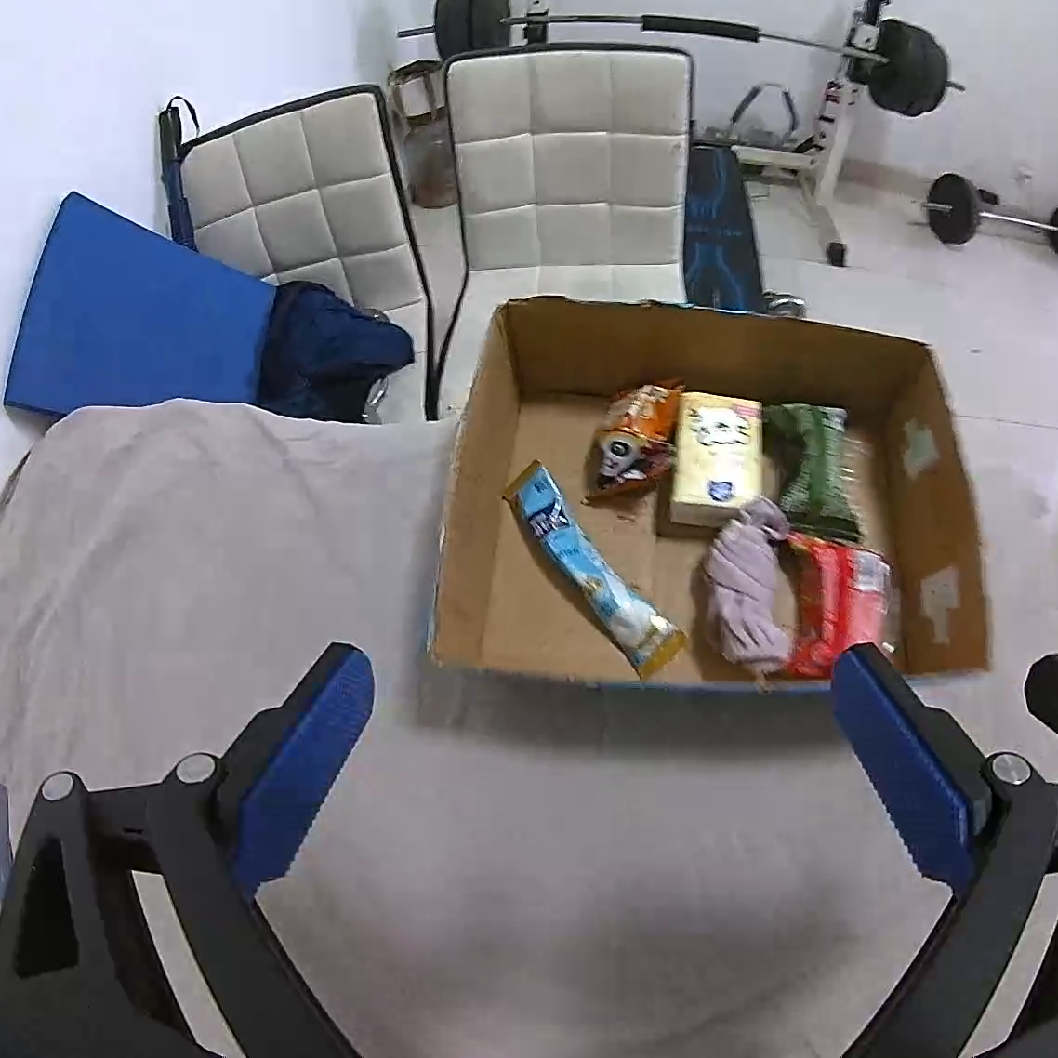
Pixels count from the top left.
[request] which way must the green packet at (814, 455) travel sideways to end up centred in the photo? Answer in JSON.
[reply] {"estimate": "left"}
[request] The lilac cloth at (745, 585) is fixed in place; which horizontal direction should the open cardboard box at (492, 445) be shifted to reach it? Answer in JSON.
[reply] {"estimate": "right"}
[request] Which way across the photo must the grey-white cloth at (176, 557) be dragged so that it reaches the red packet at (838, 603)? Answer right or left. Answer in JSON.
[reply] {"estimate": "right"}
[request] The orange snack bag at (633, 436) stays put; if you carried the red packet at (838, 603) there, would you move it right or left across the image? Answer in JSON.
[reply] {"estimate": "left"}
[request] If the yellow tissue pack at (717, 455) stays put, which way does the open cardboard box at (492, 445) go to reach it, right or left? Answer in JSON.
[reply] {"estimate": "right"}
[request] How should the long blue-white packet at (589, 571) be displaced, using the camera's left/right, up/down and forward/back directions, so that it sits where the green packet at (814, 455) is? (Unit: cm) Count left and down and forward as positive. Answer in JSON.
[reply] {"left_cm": -16.3, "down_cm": -8.0, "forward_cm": 1.2}
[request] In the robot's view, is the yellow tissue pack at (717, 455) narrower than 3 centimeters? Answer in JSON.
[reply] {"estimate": false}
